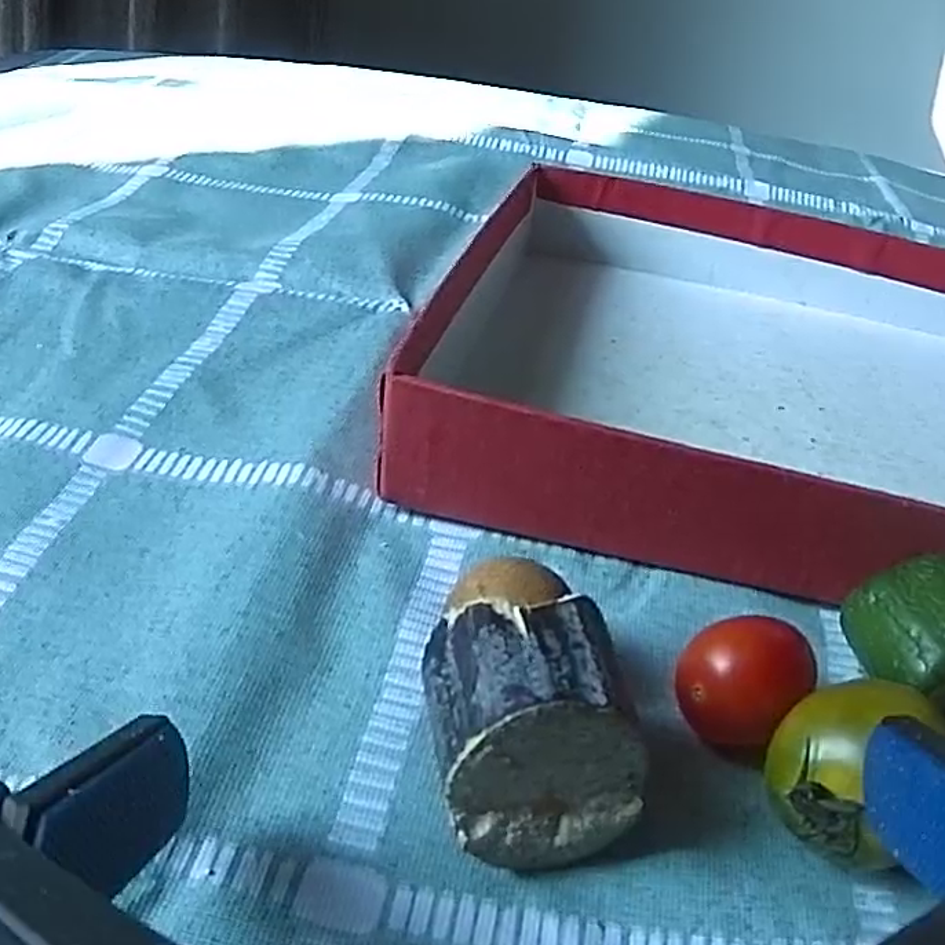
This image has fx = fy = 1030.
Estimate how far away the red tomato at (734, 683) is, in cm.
18.6
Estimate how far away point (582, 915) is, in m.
0.152
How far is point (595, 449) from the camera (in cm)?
21.3
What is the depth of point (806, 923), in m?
0.154
